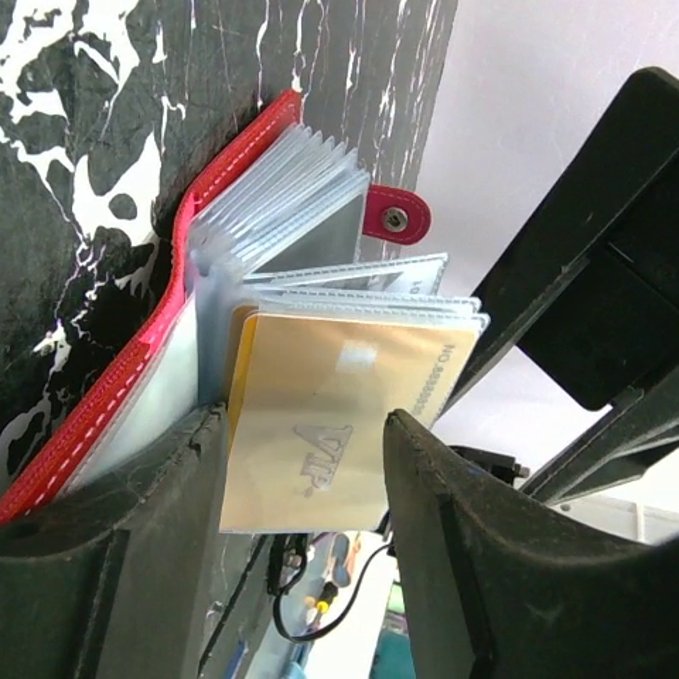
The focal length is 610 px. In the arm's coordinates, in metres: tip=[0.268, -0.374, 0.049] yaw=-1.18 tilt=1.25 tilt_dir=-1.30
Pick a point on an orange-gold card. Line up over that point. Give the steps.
Orange-gold card: at (330, 371)
Spot straight below the gripper: (302, 417)
Gap right in the image ≈ 0.008 m
Gap up in the image ≈ 0.012 m
Image right, in the arm's axes = (cos(yaw), sin(yaw)) = (cos(-1.18), sin(-1.18)) = (0.381, -0.925)
Image up, in the arm's axes = (-sin(yaw), cos(yaw)) = (0.925, 0.381)
Move = gap right × image right + gap up × image up = 0.008 × (0.381, -0.925) + 0.012 × (0.925, 0.381) = (0.014, -0.003) m
Goal = tip + move = (0.268, -0.374) + (0.014, -0.003) = (0.282, -0.377) m
Distance to move = √(0.014² + (-0.003)²) = 0.014 m
Lined up before moving (within 0.02 m)? 0.014 < 0.02, so yes
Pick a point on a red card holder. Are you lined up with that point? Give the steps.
Red card holder: at (47, 484)
Spot straight below the gripper: (302, 417)
Gap right in the image ≈ -0.044 m
Gap up in the image ≈ 0.044 m (measured in the arm's xy plane; from this camera angle, the point appears below the landing spot)
Image right, in the arm's axes = (cos(yaw), sin(yaw)) = (cos(-1.18), sin(-1.18)) = (0.381, -0.925)
Image up, in the arm's axes = (-sin(yaw), cos(yaw)) = (0.925, 0.381)
Move = gap right × image right + gap up × image up = -0.044 × (0.381, -0.925) + 0.044 × (0.925, 0.381) = (0.024, 0.057) m
Goal = tip + move = (0.268, -0.374) + (0.024, 0.057) = (0.292, -0.317) m
Distance to move = √(0.024² + 0.057²) = 0.062 m
Lined up (within 0.02 m)? 0.062 ≥ 0.02, so no
